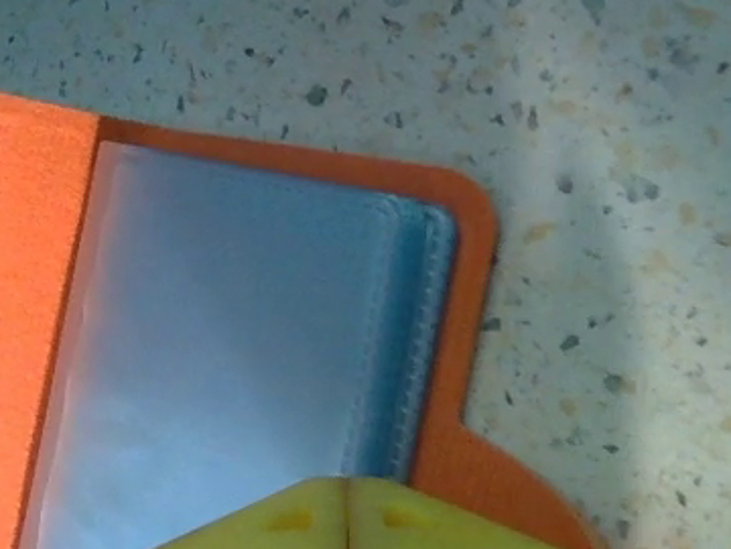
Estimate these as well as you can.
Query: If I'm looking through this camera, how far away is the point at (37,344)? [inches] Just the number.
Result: 5.5
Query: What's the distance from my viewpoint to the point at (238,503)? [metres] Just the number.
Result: 0.107
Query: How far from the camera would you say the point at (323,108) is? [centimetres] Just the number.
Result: 11.6
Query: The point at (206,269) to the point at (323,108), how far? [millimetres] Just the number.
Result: 29
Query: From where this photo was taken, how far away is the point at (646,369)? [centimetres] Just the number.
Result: 8.7
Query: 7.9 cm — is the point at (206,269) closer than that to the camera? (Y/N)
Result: N
